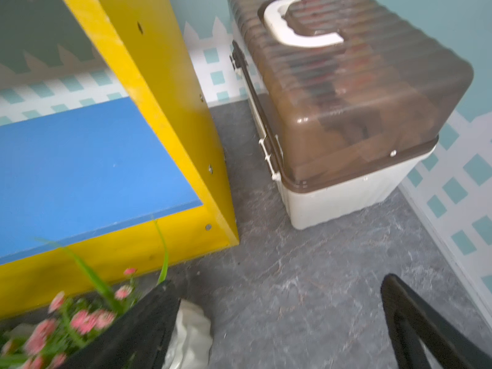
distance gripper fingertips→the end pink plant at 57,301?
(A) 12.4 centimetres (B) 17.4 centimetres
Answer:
B
